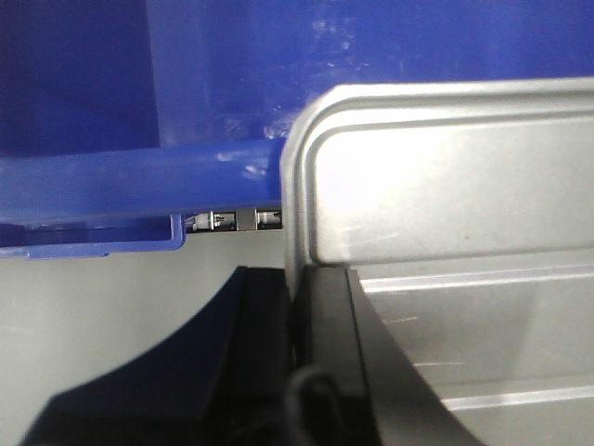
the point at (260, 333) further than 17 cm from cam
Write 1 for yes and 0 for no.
0
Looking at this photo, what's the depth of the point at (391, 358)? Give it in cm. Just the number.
7.6
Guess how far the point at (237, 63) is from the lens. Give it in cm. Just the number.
28.4
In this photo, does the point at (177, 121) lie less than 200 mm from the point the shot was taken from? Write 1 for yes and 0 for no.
0
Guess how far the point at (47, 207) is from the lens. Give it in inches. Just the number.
5.3
